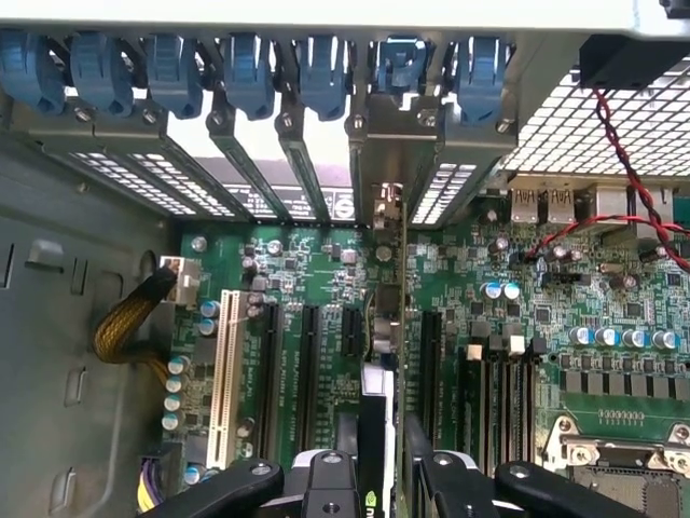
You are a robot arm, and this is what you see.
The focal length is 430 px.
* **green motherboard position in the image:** column 485, row 325
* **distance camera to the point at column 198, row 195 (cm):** 18.7
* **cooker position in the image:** cooker not visible
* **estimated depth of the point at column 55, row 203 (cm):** 14.8
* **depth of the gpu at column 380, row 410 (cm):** 14.4
